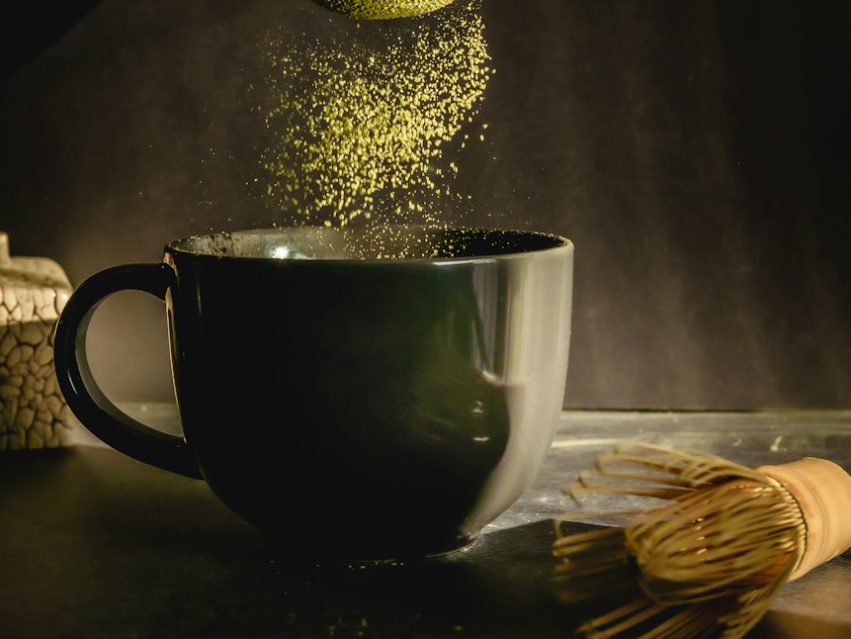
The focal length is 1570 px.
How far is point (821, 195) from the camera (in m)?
0.597
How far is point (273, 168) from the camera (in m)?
0.639
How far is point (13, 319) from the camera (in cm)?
55.7
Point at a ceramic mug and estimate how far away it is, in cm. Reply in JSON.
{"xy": [348, 378], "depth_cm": 39.0}
